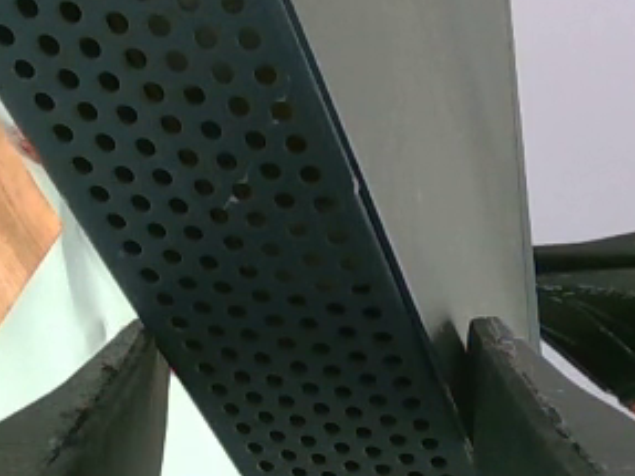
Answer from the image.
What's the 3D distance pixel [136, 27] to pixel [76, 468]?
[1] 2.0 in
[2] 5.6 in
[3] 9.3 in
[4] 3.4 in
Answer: 1
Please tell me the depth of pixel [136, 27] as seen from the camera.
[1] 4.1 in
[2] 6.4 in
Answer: 1
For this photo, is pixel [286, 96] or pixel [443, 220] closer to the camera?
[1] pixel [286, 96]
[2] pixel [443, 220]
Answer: 1
